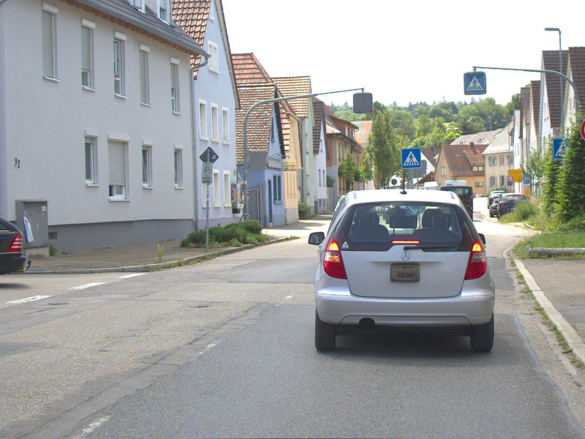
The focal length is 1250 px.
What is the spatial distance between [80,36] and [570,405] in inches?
983

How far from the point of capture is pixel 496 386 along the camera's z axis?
405 inches

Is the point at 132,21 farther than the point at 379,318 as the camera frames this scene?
Yes

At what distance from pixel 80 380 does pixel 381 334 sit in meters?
3.12

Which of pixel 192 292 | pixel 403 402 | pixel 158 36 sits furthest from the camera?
pixel 158 36

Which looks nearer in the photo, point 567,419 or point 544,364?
point 567,419

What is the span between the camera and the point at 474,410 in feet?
30.1

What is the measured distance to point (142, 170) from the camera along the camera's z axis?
122ft

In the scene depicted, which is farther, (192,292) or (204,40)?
(204,40)

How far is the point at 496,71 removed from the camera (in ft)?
153

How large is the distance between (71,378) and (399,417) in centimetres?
307

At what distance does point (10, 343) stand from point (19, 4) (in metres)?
17.3

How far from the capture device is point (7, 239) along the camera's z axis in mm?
21497

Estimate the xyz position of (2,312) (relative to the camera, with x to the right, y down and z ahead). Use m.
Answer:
(-3.91, 1.25, 16.86)

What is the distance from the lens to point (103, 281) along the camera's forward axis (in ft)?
76.6

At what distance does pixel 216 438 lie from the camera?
8.09 m

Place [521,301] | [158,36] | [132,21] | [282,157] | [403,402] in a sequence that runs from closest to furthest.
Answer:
[403,402] → [521,301] → [132,21] → [158,36] → [282,157]

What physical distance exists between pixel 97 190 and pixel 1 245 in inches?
475

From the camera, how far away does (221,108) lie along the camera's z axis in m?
47.7

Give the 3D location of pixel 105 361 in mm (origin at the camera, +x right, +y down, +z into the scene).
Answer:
(-1718, 1294, 11486)

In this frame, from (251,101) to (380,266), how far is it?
136ft

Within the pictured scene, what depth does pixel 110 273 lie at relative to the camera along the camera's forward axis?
25.8 m

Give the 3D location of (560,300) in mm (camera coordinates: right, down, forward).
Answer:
(3823, 1153, 17884)
